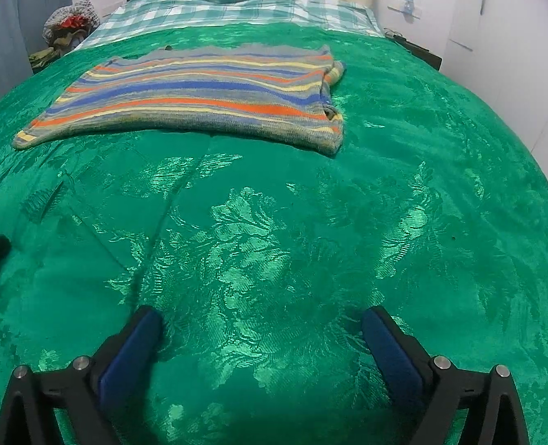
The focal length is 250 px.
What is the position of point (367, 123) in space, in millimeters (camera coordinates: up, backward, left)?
(82, -189, -78)

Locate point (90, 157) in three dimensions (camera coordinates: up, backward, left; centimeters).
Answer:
(5.2, -15.1, 13.8)

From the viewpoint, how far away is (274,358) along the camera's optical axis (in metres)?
0.081

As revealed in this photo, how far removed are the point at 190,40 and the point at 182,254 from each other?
0.601 m

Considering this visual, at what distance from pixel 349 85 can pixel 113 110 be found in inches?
9.54

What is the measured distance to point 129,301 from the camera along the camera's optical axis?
0.089 metres

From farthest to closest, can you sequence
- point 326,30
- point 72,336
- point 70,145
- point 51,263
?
point 326,30, point 70,145, point 51,263, point 72,336

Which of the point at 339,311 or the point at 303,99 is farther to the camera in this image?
the point at 303,99

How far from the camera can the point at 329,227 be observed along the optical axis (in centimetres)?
11.9

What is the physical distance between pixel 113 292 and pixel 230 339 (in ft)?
0.181

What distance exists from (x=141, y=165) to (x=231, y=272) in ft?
0.321

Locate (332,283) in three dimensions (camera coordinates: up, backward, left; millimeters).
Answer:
(-25, -101, -24)

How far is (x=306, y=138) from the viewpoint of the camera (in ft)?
0.514

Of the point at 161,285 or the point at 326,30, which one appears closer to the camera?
the point at 161,285

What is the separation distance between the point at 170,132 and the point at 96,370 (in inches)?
6.40

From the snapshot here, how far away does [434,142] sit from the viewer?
0.181m

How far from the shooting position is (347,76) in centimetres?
26.4

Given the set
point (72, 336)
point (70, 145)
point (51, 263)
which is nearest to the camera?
point (72, 336)

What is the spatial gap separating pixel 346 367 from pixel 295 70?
29.2 centimetres

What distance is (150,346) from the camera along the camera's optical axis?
0.254 ft

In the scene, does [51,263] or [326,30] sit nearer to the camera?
[51,263]

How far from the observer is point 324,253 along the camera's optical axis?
0.110m

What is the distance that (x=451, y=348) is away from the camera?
0.083 meters
